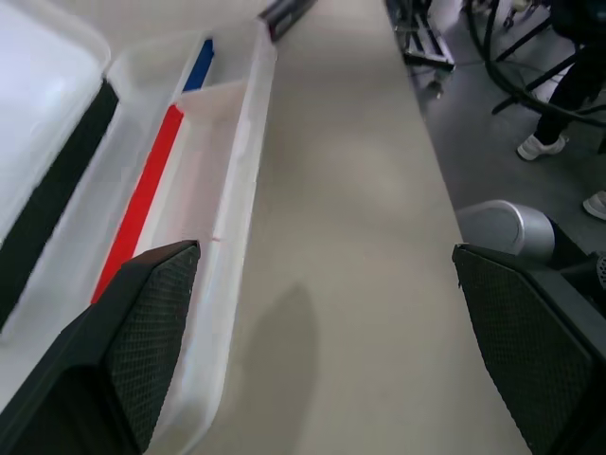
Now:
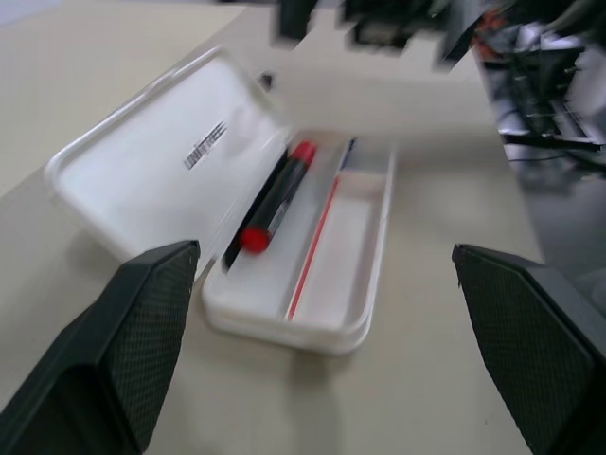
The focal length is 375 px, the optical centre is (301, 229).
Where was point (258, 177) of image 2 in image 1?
[56, 135]
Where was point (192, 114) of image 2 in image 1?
out of view
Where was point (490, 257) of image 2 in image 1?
on the gripper
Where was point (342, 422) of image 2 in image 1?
out of view
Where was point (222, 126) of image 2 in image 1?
out of view
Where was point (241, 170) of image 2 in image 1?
[18, 124]
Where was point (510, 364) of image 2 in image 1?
on the gripper
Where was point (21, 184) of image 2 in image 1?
out of view
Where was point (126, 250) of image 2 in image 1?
out of view
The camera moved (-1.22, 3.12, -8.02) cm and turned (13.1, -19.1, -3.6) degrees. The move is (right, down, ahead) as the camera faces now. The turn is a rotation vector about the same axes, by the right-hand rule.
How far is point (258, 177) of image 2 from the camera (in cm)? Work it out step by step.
Same point in image 1: (56, 135)
Lens distortion: small
Corrected for the turn = (56, 135) rotated by (-13.1, 19.1, 3.6) degrees = (214, 221)
Disparity in x = 214 − 258 = -44 px
Pixels from centre = 214 − 301 = -87 px
Depth = (focal length × move right − pixels from centre × move ahead) ÷ disparity = (375 × (-1.22) − (-87) × (-8.02)) ÷ (-44) = (-457.5 − 697.74) ÷ (-44) = -1155.24 ÷ (-44) = 26.3 cm
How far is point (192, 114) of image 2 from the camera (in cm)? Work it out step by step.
Same point in image 1: out of view, so can't triangulate
Estimated depth ≈ 23.8 cm
